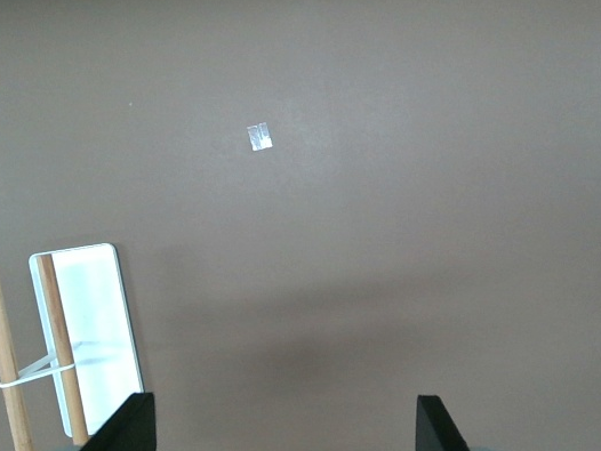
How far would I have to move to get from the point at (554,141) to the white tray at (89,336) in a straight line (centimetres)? 63.7
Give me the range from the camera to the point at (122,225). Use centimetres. 56.1
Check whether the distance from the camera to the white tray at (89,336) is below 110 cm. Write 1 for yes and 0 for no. 1
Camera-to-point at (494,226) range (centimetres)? 55.1
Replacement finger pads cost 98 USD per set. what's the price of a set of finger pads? 98 USD per set
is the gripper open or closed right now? The gripper is open, with its two black fingers well apart.
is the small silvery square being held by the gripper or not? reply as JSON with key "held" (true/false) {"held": false}
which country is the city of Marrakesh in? Marrakesh is in Morocco.
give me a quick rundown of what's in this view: A plain grey-brown surface fills most of the view, with a small shiny silvery square near the upper middle. At the lower left there's a white rounded rectangular panel with wooden rods and a white bracket in front of it. Two black gripper fingers poke in from the bottom edge.
